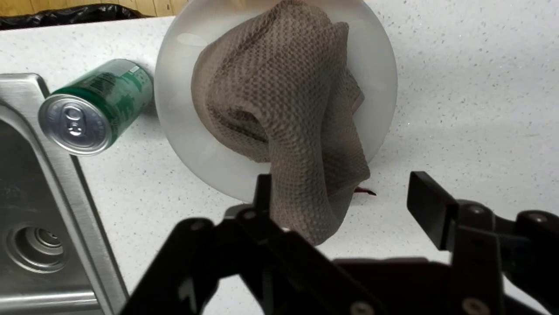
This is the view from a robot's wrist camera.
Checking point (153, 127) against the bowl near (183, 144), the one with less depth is the bowl near (183, 144).
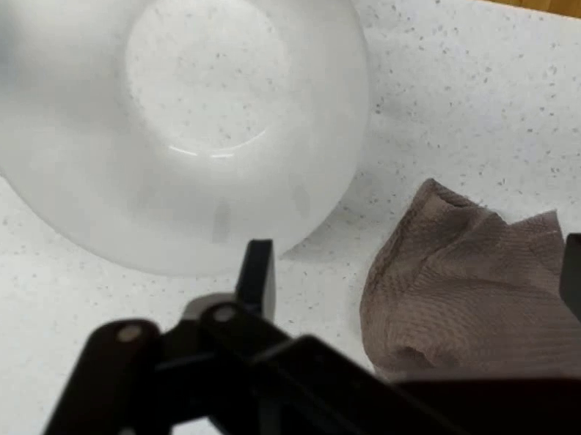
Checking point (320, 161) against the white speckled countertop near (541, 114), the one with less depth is point (320, 161).
